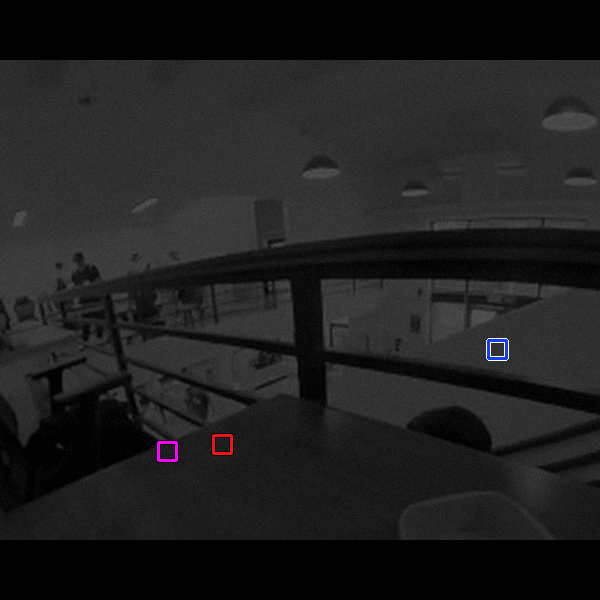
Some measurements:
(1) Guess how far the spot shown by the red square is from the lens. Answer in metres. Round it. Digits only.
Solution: 0.5
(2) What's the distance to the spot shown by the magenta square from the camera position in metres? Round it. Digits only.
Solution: 0.5
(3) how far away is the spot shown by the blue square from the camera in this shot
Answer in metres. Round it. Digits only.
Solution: 1.8
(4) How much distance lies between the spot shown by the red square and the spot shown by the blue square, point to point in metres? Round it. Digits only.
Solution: 1.8
